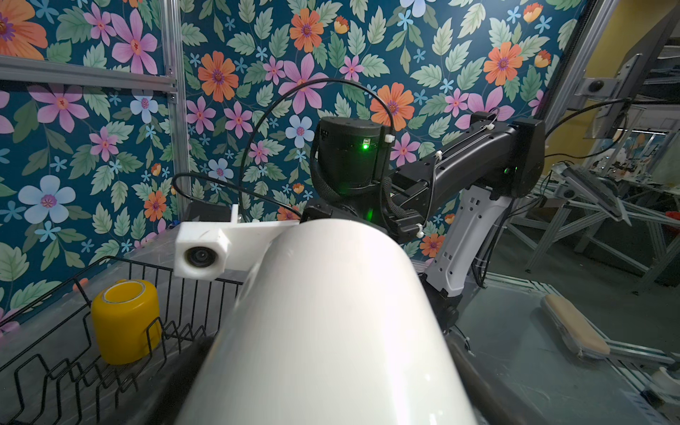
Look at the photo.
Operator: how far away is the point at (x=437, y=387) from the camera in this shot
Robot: 0.055 meters.
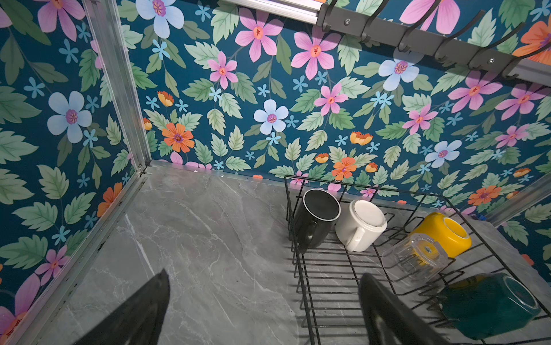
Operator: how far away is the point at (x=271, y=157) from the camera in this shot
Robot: 0.573 meters.
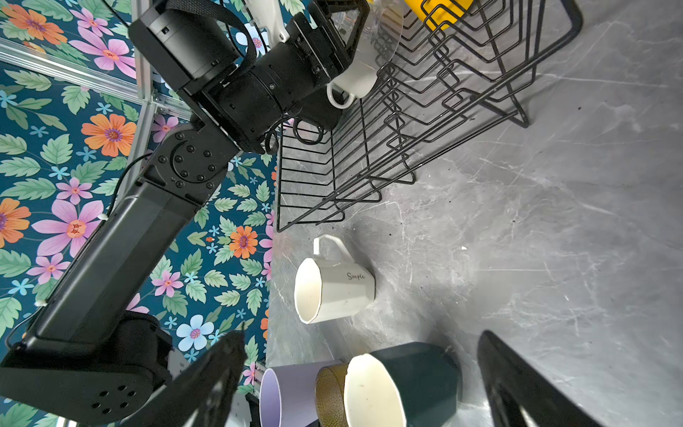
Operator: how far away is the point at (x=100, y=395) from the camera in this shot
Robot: 0.240 meters.
